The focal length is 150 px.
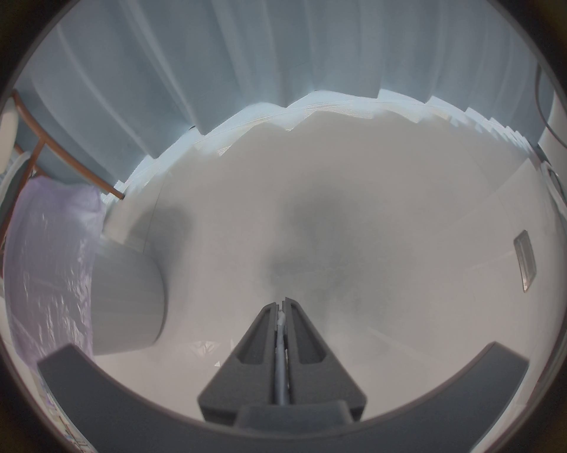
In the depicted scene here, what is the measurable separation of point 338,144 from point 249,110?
289 mm

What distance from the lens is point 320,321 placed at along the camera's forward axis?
0.520 feet

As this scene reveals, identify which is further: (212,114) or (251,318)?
(212,114)

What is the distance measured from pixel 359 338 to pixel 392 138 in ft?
1.22

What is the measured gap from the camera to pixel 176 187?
316 millimetres

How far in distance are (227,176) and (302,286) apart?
0.808ft

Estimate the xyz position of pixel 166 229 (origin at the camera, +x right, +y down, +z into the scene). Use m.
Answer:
(-0.239, 0.004, 0.269)

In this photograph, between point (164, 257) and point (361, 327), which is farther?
point (164, 257)

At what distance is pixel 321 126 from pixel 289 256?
0.30 m

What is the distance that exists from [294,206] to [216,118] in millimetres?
326

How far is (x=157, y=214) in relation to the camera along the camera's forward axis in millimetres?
294

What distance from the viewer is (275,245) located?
20.9cm

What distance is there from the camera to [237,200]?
0.26 m

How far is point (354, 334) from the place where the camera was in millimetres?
144

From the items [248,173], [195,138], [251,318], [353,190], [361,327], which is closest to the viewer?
[361,327]

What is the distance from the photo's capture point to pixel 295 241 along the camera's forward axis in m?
0.21

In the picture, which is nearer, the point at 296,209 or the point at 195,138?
the point at 296,209

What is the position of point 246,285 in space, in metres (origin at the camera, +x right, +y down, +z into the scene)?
(-0.048, 0.078, 0.193)

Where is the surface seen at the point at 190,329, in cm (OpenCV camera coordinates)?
(-13.5, 15.1, 17.8)

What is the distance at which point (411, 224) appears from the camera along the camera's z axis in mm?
182

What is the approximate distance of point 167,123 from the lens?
317mm

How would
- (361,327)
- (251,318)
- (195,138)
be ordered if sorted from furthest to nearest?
(195,138)
(251,318)
(361,327)

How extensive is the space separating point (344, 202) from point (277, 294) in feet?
0.53
